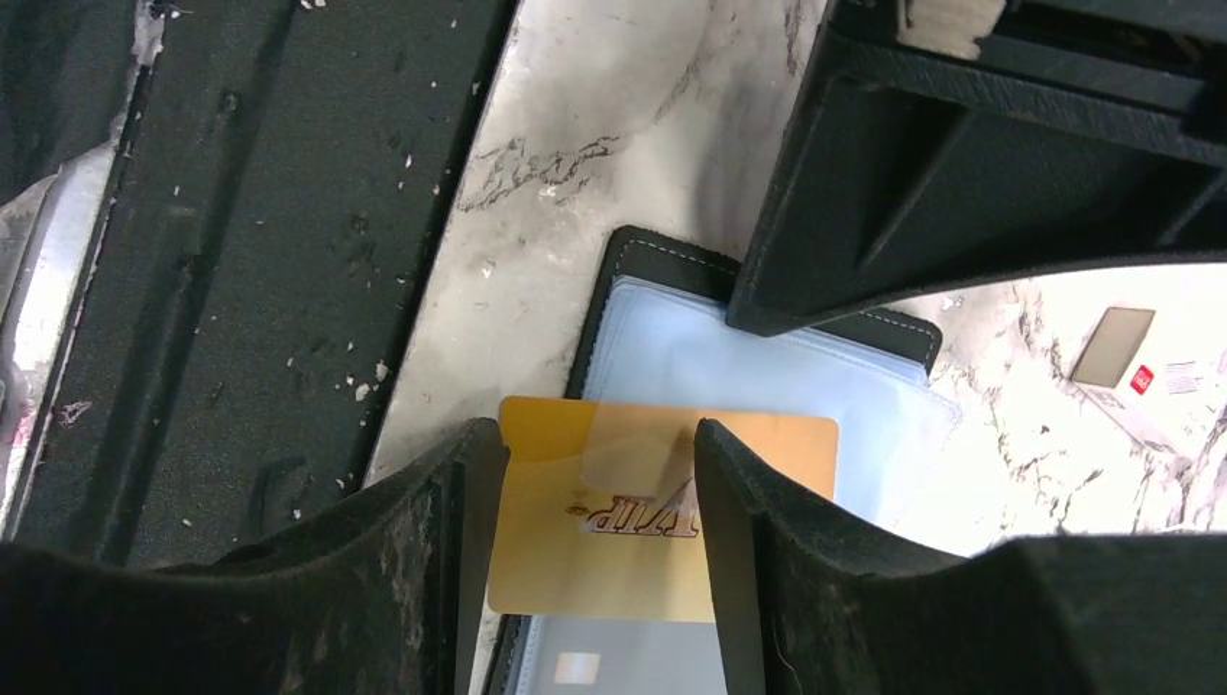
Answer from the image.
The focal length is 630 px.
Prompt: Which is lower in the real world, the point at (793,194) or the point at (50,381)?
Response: The point at (50,381)

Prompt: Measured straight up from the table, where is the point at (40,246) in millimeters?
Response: Around 0 mm

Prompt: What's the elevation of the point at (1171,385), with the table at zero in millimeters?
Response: Around 16 mm

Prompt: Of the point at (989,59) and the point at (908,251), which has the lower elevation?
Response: The point at (908,251)

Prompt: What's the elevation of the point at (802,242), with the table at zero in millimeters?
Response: Around 38 mm

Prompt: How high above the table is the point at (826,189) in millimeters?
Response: Around 49 mm

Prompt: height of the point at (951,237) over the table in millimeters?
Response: Around 57 mm

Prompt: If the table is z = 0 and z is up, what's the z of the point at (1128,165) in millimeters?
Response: Around 81 mm

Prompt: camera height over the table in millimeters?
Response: Around 152 mm

